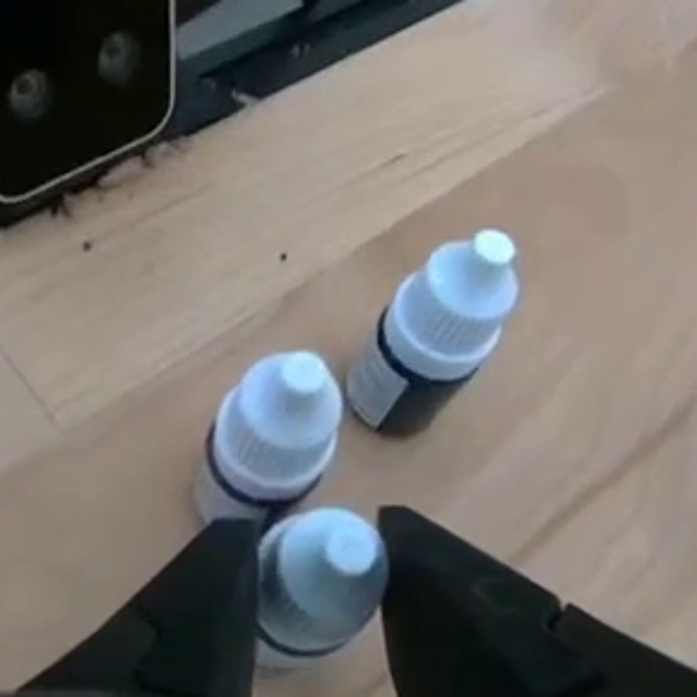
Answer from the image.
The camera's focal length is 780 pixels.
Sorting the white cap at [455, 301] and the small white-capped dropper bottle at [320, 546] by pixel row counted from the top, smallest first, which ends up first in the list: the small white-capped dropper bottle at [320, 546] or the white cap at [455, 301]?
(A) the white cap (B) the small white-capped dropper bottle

(A)

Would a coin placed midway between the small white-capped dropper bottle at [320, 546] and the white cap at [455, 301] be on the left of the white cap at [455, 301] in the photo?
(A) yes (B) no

(A)

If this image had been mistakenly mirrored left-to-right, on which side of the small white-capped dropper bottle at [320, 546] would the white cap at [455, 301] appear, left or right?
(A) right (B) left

(B)

